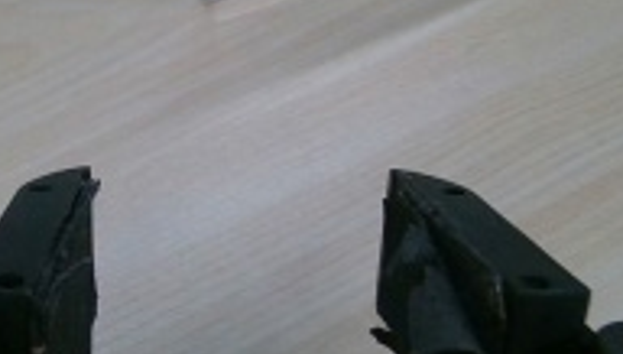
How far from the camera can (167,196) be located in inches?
6.24

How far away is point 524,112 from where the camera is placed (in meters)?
0.19

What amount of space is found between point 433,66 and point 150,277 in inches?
3.73

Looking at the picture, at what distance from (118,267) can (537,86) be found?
0.12m

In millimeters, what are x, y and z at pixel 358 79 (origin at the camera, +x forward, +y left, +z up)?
(188, -11, 25)

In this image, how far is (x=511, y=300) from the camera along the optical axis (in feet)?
0.26

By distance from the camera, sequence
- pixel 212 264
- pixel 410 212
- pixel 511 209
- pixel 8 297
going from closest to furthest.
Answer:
1. pixel 8 297
2. pixel 410 212
3. pixel 212 264
4. pixel 511 209

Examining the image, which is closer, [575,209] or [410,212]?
[410,212]

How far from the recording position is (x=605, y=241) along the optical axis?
17.0 cm

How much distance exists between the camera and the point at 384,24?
201mm

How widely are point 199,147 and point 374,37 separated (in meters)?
0.06

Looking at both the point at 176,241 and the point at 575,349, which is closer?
the point at 575,349

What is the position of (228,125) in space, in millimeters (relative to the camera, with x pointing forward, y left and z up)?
(173, 21, 13)

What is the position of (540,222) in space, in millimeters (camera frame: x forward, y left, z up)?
(170, -50, -10)

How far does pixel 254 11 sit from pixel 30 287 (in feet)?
0.46

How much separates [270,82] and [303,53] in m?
0.01

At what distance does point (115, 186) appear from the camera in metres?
0.16

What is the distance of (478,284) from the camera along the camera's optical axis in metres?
0.08

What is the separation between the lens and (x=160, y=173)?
162mm

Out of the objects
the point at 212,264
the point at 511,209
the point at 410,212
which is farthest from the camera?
the point at 511,209

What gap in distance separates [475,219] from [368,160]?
0.08 meters

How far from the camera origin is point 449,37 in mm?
201
